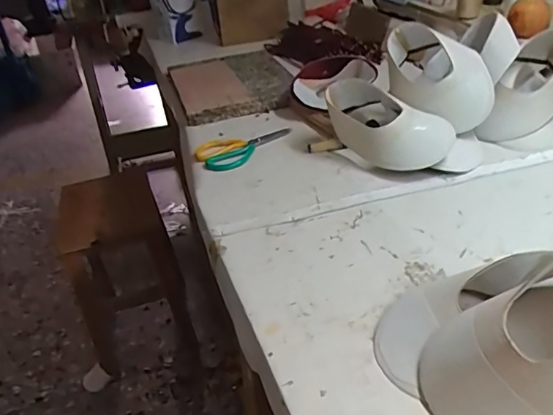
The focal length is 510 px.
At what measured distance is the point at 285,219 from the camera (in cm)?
75.6

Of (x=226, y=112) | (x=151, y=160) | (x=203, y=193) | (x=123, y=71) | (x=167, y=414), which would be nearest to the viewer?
(x=203, y=193)

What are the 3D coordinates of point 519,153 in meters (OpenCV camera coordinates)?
(0.414, -0.091, 0.859)

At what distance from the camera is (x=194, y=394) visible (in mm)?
1349

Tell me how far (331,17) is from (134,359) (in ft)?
4.46

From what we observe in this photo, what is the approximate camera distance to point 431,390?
1.560 ft

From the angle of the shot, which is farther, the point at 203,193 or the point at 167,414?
the point at 167,414

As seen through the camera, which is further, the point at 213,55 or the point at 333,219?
the point at 213,55

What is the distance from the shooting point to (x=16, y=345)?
156.0 centimetres

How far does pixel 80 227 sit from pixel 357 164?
70.1 cm

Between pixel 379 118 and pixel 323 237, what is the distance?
379 millimetres

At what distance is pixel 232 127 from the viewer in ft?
3.58

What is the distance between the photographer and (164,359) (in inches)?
57.04

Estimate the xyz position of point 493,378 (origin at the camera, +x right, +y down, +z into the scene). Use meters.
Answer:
(0.188, 0.149, 0.437)

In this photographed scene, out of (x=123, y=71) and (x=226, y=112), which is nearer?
(x=226, y=112)

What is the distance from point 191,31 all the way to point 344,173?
106.0 centimetres

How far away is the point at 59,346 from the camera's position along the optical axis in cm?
153.8

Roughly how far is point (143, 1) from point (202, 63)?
46.9cm

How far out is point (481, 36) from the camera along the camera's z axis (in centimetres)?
95.3

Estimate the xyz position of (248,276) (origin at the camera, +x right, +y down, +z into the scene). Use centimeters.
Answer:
(-3.7, 9.0, 66.1)

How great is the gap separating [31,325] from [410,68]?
1389mm

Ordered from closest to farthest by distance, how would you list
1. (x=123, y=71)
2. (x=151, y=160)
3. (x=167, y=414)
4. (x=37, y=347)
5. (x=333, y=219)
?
(x=333, y=219) → (x=167, y=414) → (x=37, y=347) → (x=123, y=71) → (x=151, y=160)

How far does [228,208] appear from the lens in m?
0.79
